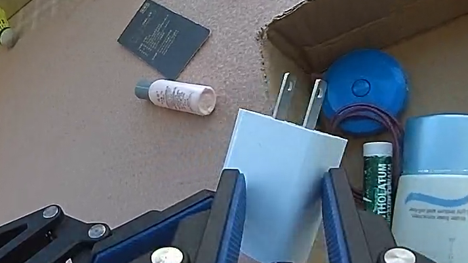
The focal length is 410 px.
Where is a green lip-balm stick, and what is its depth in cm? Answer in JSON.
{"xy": [377, 180], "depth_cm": 19.4}
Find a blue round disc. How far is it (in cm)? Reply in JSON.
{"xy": [366, 91], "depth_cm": 21.4}
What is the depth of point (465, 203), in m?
0.160
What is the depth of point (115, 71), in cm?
34.4
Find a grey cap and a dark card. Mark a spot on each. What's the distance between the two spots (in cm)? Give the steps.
Grey cap: at (142, 89), depth: about 29.9 cm
Dark card: at (164, 46), depth: about 32.5 cm
Gap across the image: about 3.6 cm
Depth gap = 32.5 - 29.9 = 2.6 cm
Distance = sqrt(gap across the image^2 + depth gap^2) = sqrt(3.6^2 + 2.6^2) = 4.4 cm
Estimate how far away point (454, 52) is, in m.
0.217
